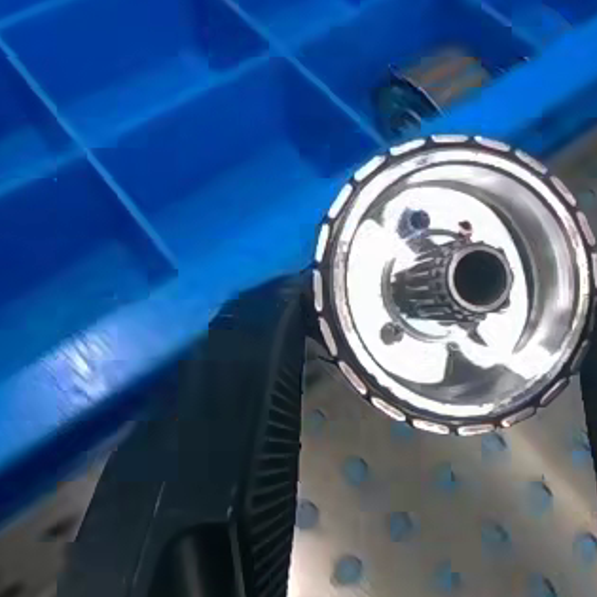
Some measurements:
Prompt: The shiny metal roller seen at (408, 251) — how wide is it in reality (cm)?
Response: 3.5 centimeters

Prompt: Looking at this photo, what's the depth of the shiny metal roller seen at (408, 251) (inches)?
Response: 3.8 inches

